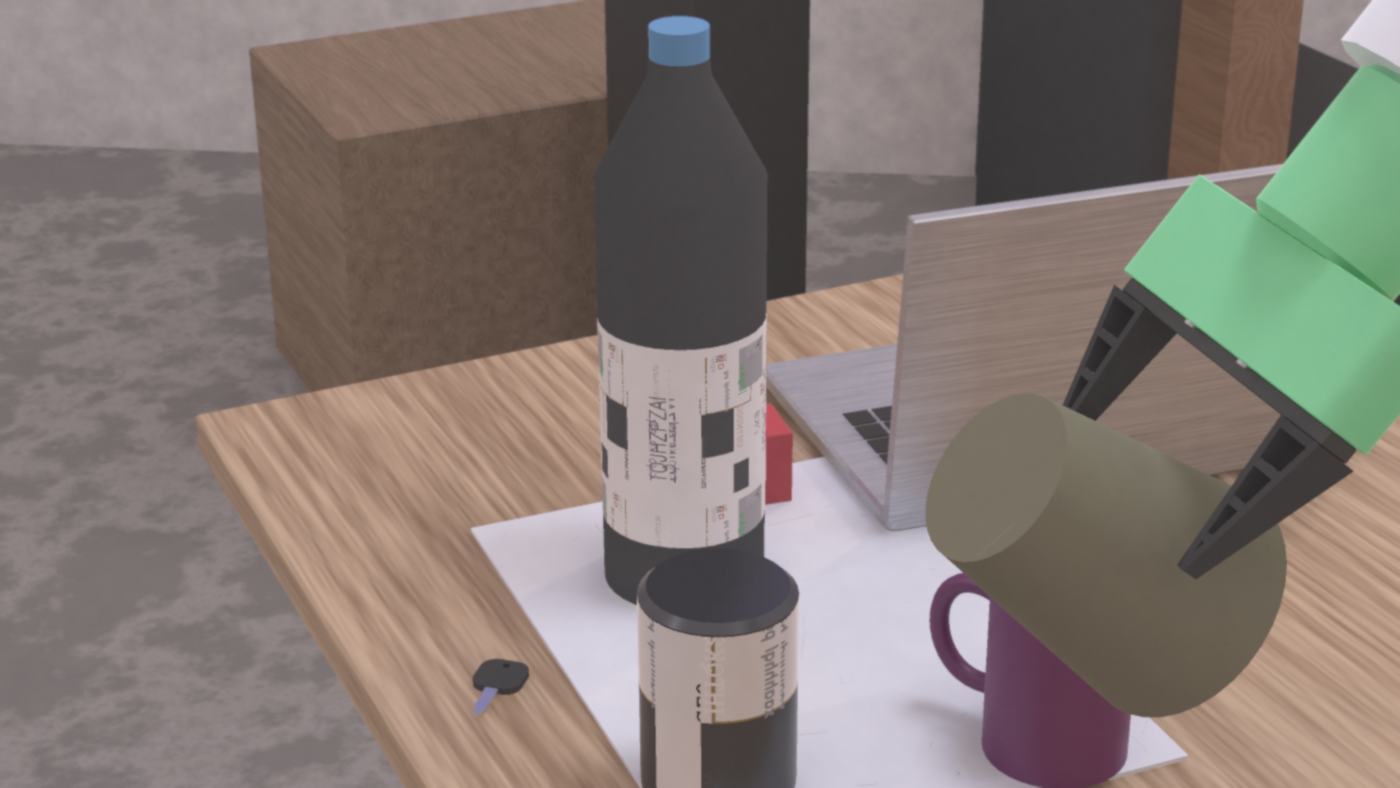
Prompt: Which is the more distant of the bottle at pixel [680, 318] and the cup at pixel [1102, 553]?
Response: The bottle

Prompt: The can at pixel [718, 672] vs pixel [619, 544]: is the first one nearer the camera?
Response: Yes

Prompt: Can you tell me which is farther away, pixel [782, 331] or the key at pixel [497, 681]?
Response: Pixel [782, 331]

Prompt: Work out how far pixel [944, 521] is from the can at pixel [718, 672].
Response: Roughly 0.28 meters

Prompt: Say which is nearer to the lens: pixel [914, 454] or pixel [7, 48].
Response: Pixel [914, 454]

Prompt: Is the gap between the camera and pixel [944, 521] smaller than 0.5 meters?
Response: No

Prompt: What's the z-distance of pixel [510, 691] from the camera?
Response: Roughly 1.21 meters

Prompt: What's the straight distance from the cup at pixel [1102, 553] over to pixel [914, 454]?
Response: Roughly 0.55 meters

